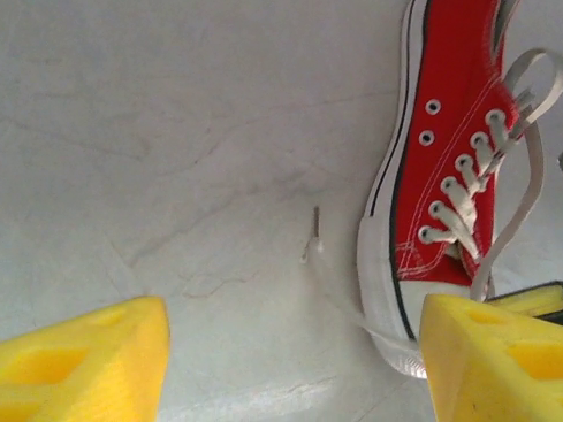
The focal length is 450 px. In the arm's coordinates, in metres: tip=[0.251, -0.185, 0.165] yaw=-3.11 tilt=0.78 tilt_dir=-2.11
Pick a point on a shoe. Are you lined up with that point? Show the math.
Shoe: pixel (426, 232)
Going straight down, the gripper lands at: (151, 267)
Error right in the picture ≈ 0.137 m
Error up in the picture ≈ 0.016 m
Picture right, in the arm's axes = (cos(yaw), sin(yaw)) = (cos(-3.11), sin(-3.11)) = (-1.000, -0.032)
Picture up, in the arm's axes = (-sin(yaw), cos(yaw)) = (0.032, -1.000)
Move = error right × picture right + error up × picture up = 0.137 × (-1.000, -0.032) + 0.016 × (0.032, -1.000) = (-0.136, -0.020) m
Goal = tip + move = (0.251, -0.185) + (-0.136, -0.020) = (0.115, -0.205) m
Length of the move = √((-0.136)² + (-0.020)²) = 0.137 m
Lined up (within 0.02 m)? 0.137 ≥ 0.02, so no
